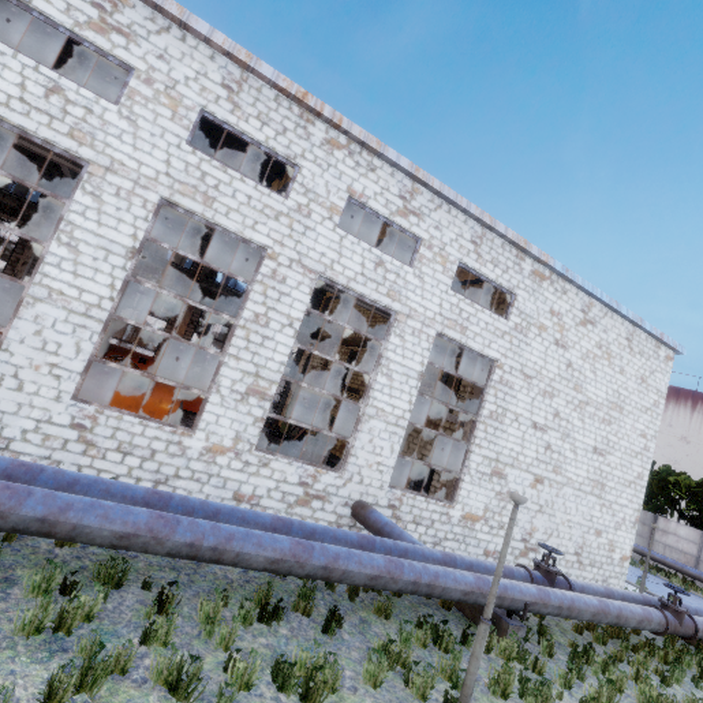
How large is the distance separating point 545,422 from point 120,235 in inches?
609

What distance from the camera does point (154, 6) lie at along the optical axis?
9582 mm

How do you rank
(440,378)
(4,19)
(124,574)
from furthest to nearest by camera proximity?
(440,378)
(4,19)
(124,574)

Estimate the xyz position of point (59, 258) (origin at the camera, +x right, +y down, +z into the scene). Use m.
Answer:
(-6.44, -2.07, 9.22)

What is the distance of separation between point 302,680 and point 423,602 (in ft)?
17.3

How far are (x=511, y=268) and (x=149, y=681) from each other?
14.9m

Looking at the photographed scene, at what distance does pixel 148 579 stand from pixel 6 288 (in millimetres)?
22652

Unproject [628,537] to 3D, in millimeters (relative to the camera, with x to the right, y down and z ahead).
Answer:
(11791, 7812, 19827)

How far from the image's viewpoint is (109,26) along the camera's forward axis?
9.31 meters

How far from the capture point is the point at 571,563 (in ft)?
59.3

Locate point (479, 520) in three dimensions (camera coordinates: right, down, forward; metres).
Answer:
(4.37, 5.72, 15.65)

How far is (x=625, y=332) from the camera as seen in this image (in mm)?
19119

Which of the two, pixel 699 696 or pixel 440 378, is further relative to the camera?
pixel 440 378

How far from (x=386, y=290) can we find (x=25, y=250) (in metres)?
21.4

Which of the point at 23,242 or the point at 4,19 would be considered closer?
the point at 4,19

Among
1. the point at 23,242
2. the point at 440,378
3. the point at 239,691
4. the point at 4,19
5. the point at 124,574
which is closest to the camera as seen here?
the point at 239,691

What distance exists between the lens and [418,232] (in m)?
13.7

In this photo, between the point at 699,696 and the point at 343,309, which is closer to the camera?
the point at 699,696

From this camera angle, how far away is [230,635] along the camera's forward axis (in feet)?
21.1

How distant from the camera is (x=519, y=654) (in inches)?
379

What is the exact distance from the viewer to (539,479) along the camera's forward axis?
17.0 meters

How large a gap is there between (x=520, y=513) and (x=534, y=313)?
7.32m

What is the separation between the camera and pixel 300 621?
7.89 m
